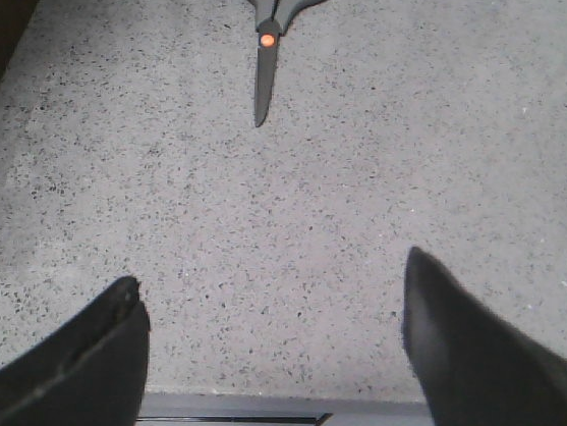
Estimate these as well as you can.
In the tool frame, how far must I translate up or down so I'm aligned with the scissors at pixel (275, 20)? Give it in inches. Go 1.7in up.
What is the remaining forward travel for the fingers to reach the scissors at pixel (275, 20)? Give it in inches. 12.5in in the pointing direction.
